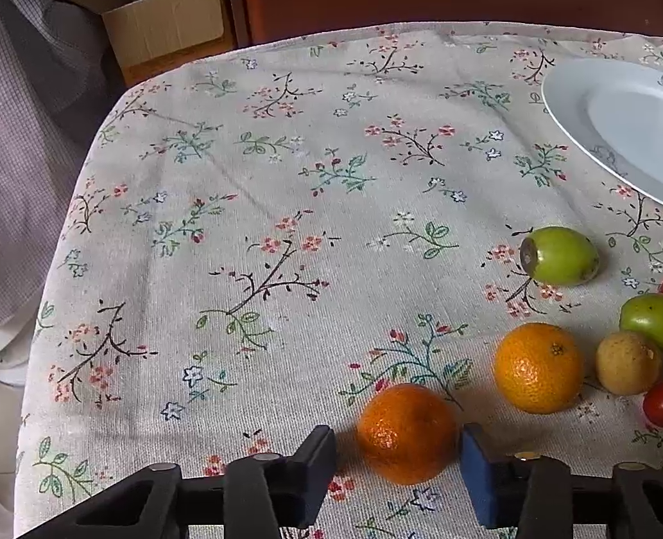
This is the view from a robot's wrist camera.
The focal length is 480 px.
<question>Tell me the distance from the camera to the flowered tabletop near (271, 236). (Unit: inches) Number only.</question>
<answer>9.3</answer>
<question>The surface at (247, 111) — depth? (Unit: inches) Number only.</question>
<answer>12.7</answer>
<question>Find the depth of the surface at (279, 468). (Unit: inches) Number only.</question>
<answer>4.1</answer>
